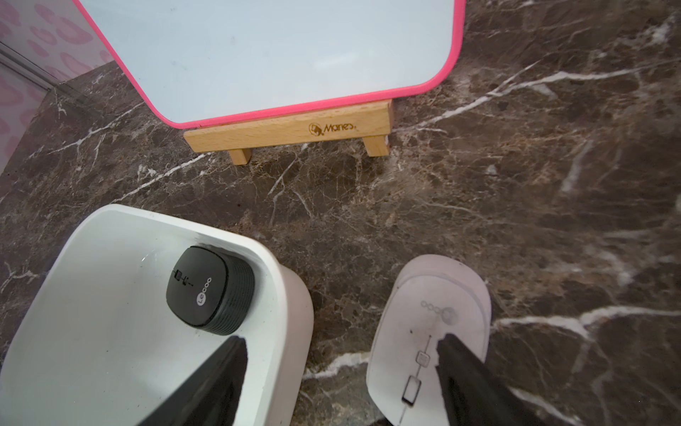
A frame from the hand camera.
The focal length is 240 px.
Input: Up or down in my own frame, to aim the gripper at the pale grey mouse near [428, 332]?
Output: down
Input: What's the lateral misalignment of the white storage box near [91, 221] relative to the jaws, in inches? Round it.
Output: 9 in left
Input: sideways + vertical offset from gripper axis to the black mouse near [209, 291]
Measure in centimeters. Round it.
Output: 10 cm left and 5 cm down
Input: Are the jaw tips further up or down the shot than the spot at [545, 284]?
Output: down
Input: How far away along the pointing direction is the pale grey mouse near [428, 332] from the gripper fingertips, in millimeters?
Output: 31 mm
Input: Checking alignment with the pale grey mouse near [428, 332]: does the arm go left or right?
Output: right
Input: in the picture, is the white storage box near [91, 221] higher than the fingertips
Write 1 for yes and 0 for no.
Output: 1
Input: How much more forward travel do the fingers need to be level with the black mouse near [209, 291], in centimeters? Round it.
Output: 8 cm
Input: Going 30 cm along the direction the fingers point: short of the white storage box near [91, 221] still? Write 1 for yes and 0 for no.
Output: 0
